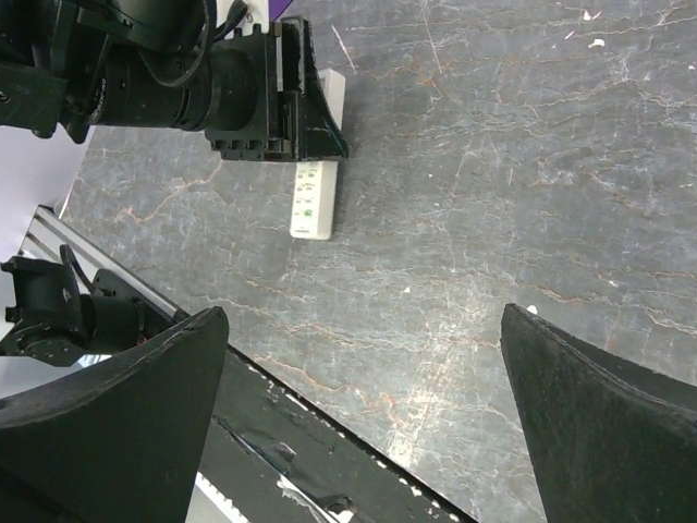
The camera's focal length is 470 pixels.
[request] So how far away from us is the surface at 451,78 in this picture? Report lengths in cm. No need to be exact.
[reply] Its depth is about 40 cm.
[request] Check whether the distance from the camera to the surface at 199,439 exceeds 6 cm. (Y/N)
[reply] Y
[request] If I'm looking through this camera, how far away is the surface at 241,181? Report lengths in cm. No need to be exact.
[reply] 50 cm or so.
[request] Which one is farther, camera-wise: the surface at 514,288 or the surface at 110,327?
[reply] The surface at 110,327, by depth.
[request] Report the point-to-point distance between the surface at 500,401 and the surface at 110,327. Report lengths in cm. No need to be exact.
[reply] Straight line: 39 cm.
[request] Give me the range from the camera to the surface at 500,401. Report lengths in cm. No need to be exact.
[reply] The camera is 33 cm from the surface at 500,401.
